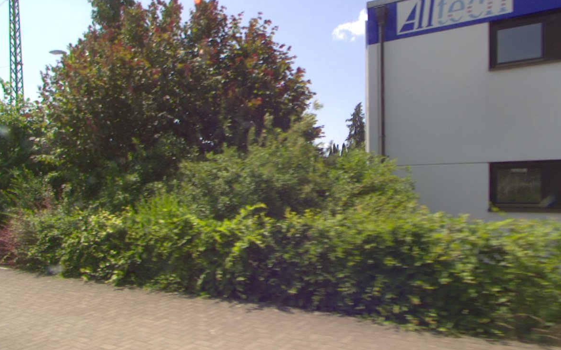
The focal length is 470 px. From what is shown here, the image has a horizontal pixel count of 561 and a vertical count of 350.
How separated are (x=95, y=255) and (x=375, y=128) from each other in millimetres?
7067

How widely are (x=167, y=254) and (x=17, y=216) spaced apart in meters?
4.62

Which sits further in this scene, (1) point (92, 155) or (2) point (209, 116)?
(1) point (92, 155)

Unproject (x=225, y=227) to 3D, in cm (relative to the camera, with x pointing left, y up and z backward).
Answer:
(70, -65, -601)

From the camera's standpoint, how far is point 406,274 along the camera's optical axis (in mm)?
4595

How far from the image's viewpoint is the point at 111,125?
8792 mm

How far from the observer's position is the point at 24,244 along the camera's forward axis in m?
8.70

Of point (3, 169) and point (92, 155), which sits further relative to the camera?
point (3, 169)

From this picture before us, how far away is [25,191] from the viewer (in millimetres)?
10471

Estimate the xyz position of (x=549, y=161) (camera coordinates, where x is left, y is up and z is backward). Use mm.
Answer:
(-5398, 262, -9286)

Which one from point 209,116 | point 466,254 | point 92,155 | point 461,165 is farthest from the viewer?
point 461,165

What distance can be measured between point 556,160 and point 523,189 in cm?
85

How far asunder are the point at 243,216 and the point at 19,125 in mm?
8171

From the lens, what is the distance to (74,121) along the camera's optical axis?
855 centimetres

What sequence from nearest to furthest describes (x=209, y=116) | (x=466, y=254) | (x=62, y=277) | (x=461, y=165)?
(x=466, y=254)
(x=62, y=277)
(x=209, y=116)
(x=461, y=165)

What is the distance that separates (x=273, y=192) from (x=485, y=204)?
5.68 meters

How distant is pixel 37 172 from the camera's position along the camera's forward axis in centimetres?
1171

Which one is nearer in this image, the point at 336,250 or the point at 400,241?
the point at 400,241

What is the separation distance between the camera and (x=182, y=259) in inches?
251

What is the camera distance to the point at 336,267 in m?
5.13

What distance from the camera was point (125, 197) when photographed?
7358 mm

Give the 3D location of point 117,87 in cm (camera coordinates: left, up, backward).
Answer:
(292, 150, -853)

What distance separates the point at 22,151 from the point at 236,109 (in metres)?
5.77
